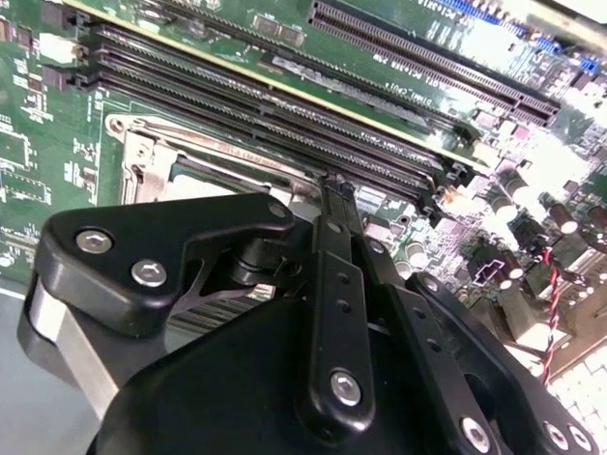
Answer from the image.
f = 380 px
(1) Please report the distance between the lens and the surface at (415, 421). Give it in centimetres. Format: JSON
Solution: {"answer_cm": 7.1}
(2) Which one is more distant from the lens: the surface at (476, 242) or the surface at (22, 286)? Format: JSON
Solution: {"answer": "surface at (22, 286)"}
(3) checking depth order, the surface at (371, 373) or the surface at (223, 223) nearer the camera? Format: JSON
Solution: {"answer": "surface at (371, 373)"}
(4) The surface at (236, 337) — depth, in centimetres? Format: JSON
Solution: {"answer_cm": 7.2}
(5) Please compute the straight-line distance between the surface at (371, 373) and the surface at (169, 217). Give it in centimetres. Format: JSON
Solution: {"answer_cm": 5.6}
